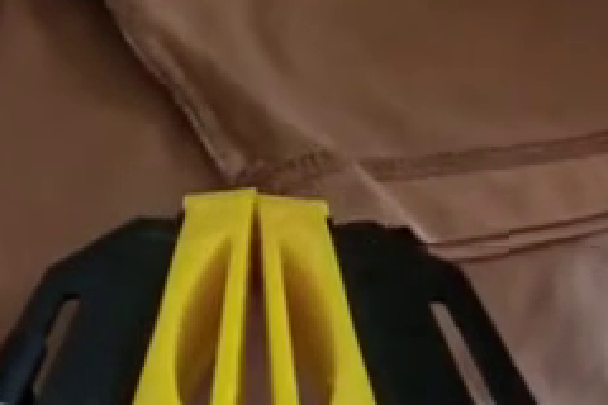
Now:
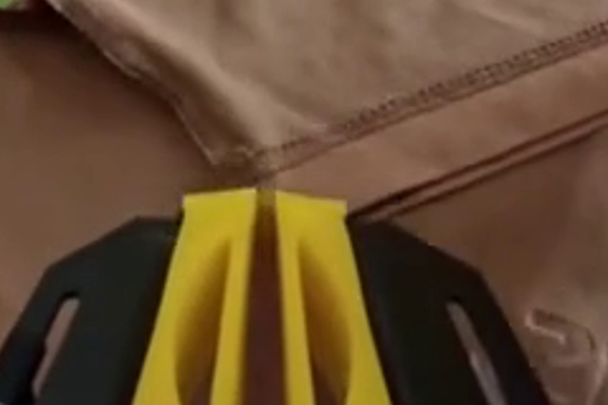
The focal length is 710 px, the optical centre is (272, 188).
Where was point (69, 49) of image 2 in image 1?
[92, 19]
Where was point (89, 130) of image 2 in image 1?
[95, 103]
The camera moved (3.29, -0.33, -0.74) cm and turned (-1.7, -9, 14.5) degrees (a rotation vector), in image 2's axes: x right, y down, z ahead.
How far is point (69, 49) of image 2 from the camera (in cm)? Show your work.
Same point in image 1: (92, 19)
Lens distortion: too large to triangulate
Depth: about 23.6 cm
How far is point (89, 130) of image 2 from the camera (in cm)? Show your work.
Same point in image 1: (95, 103)
Lens distortion: small
Corrected for the turn = (95, 103) rotated by (1.7, 9, -14.5) degrees = (191, 117)
Disparity in x = 191 - 89 = 102 px
Pixels from centre = 191 - 272 = -81 px
Depth = (focal length * move right - pixels from centre * move ahead) / disparity = (710 * 3.29 - (-81) * (-0.74)) / 102 = (2335.9 - 59.94) / 102 = 2275.96 / 102 = 22.3 cm
